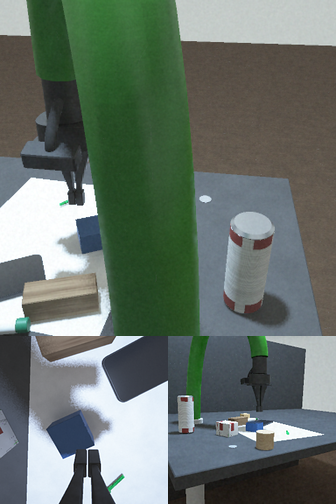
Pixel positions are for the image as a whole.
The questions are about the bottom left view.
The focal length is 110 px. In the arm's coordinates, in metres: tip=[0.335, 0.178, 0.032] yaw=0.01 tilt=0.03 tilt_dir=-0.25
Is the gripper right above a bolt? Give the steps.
Bolt: at (115, 483)
Going straight down, the gripper lands at: (86, 438)
Gap right in the image ≈ 0.054 m
Gap up in the image ≈ -0.102 m
Image right, in the arm's axes = (cos(yaw), sin(yaw)) = (cos(0.01), sin(0.01)) = (1.000, 0.010)
Image up, in the arm's axes = (-sin(yaw), cos(yaw)) = (-0.010, 1.000)
Move = gap right × image right + gap up × image up = 0.054 × (1.000, 0.010) + (-0.102) × (-0.010, 1.000) = (0.055, -0.101) m
Goal = tip + move = (0.335, 0.178) + (0.055, -0.101) = (0.390, 0.077) m
Distance to move = √(0.055² + (-0.101)²) = 0.115 m
Lined up (within 0.02 m)? 0.115 ≥ 0.02, so no
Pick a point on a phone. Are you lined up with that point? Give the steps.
Phone: at (158, 356)
Going straight down, the gripper lands at: (86, 438)
Gap right in the image ≈ 0.104 m
Gap up in the image ≈ 0.114 m
Image right, in the arm's axes = (cos(yaw), sin(yaw)) = (cos(0.01), sin(0.01)) = (1.000, 0.010)
Image up, in the arm's axes = (-sin(yaw), cos(yaw)) = (-0.010, 1.000)
Move = gap right × image right + gap up × image up = 0.104 × (1.000, 0.010) + 0.114 × (-0.010, 1.000) = (0.103, 0.115) m
Goal = tip + move = (0.335, 0.178) + (0.103, 0.115) = (0.438, 0.293) m
Distance to move = √(0.103² + 0.115²) = 0.154 m
Lined up (within 0.02 m)? 0.154 ≥ 0.02, so no
